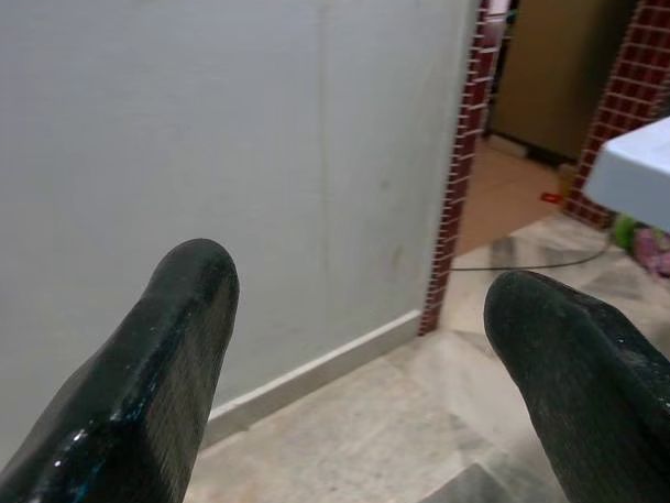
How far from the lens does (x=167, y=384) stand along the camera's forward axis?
0.202 ft

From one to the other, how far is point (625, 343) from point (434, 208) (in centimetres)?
93.7

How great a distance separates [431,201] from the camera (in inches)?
38.61

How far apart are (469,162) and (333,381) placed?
55.8 centimetres

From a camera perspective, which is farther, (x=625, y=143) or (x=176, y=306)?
(x=625, y=143)

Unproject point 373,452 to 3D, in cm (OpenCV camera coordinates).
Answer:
(7.3, 39.5, 86.3)

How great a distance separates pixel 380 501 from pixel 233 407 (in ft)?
1.05

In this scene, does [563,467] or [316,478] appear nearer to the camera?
[563,467]

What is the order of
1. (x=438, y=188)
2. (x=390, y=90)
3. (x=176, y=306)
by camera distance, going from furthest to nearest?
1. (x=438, y=188)
2. (x=390, y=90)
3. (x=176, y=306)

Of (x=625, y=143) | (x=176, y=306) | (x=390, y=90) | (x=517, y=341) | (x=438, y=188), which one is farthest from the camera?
(x=438, y=188)

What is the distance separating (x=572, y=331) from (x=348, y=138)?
2.426 feet

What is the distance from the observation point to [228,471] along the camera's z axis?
32.10 inches

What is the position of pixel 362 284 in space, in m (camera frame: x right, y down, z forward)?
(0.055, 0.071, 0.945)

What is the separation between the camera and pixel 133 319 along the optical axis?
6.8cm

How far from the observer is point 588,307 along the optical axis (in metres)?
0.08

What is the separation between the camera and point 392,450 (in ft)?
2.85

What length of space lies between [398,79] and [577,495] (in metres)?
0.82

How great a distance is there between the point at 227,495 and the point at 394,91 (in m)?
0.79

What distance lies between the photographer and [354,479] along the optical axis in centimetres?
82.1

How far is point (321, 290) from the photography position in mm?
876

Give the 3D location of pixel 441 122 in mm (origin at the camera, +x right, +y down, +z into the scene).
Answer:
(217, -265, 911)

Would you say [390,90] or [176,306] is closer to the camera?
[176,306]

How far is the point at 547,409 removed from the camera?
0.08 metres
